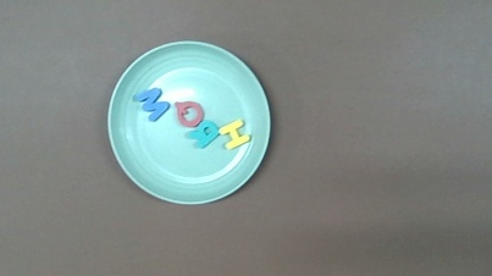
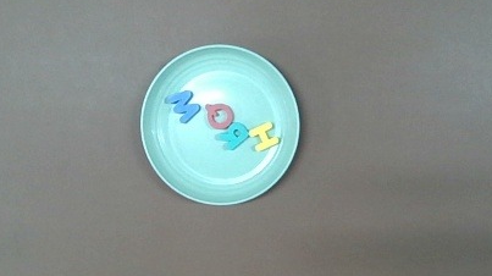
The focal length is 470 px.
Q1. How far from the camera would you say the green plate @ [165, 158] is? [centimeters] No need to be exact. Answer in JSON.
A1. {"value_cm": 61}

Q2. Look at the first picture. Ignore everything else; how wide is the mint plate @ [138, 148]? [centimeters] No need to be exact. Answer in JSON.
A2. {"value_cm": 20}

